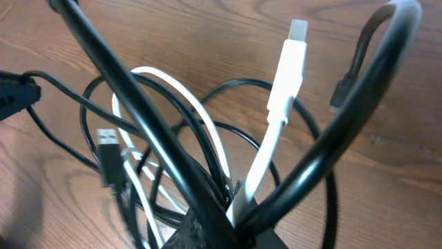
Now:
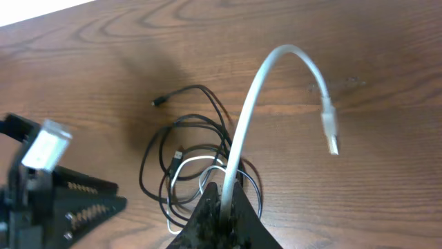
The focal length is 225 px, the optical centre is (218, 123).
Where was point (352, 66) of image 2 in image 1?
[432, 136]
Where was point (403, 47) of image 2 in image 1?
out of view
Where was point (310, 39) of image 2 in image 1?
[393, 87]
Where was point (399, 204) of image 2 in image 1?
out of view
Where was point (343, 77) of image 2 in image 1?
[416, 143]
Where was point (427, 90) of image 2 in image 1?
out of view
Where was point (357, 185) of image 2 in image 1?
out of view
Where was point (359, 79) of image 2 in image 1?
[435, 153]
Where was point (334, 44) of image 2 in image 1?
[420, 103]
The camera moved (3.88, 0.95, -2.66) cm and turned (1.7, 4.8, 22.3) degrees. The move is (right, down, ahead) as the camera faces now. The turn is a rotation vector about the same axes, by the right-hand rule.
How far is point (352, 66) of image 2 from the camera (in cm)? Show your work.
Same point in image 1: (432, 136)
Lens distortion: small
With the camera's turn undone = (432, 136) rotated by (-1.7, -4.8, -22.3) degrees = (390, 69)
Disparity in x = 390 − 352 = 38 px
Pixels from centre = 390 − 218 = 172 px
Depth = (focal length × move right − pixels from centre × move ahead) / disparity = (225 × 3.88 − 172 × (-2.66)) / 38 = (873 − (-457.52)) / 38 = 1330.52 / 38 = 35.0 cm
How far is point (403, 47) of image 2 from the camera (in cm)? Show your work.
Same point in image 1: out of view, so can't triangulate
Depth by eye ≈ 33.1 cm
